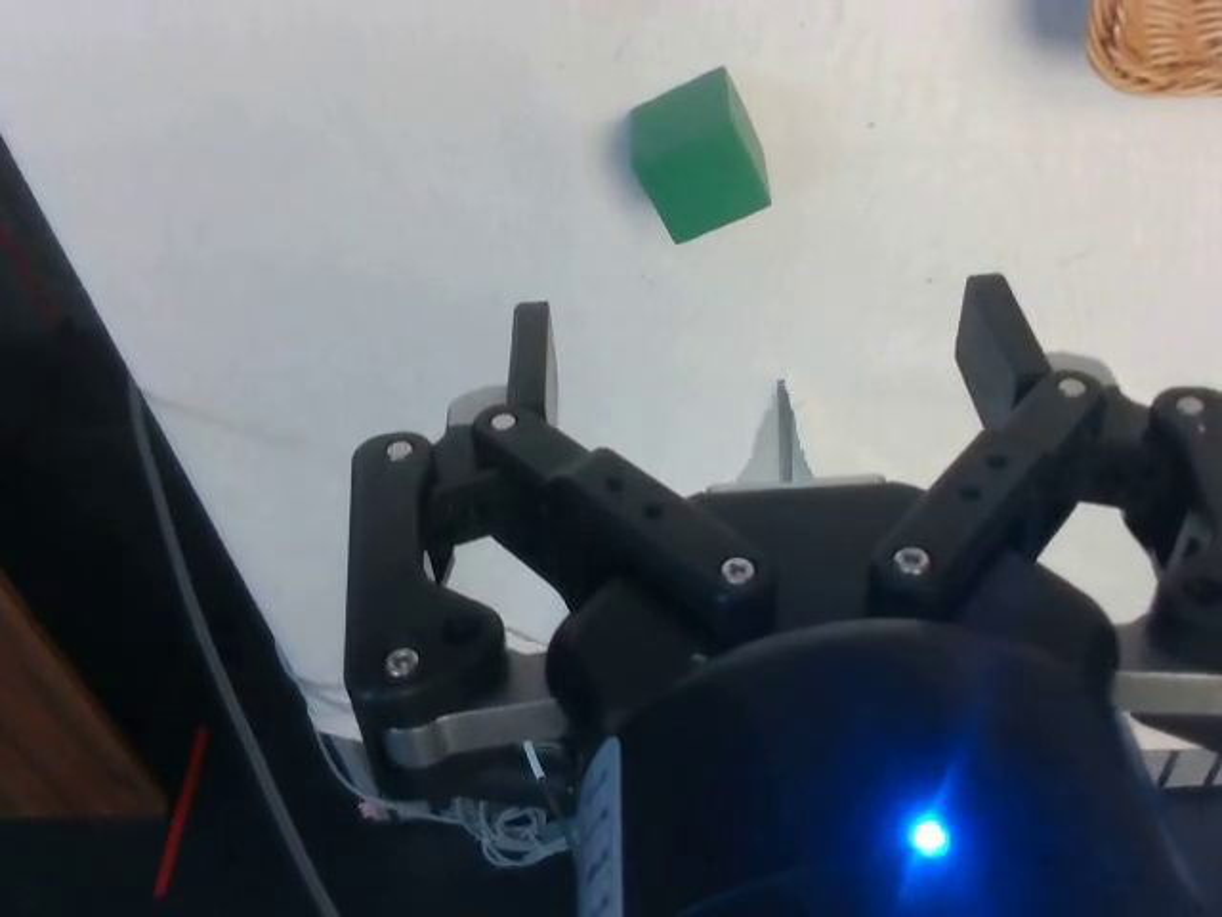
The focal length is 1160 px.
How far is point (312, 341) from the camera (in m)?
0.67
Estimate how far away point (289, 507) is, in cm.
77.2
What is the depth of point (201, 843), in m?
1.15
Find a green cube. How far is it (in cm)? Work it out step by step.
Position in the image: (701, 153)
Edge pixels: (667, 92), (728, 224)
Apparent size = sqrt((728 - 667)^2 + (224 - 92)^2) = 145 px
True size: about 6.8 cm
Distance from the camera = focal length * true size / apparent size = 1160 * 6.8 / 145 = 54.4 cm
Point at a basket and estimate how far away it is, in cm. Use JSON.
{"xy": [1158, 54], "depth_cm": 47.7}
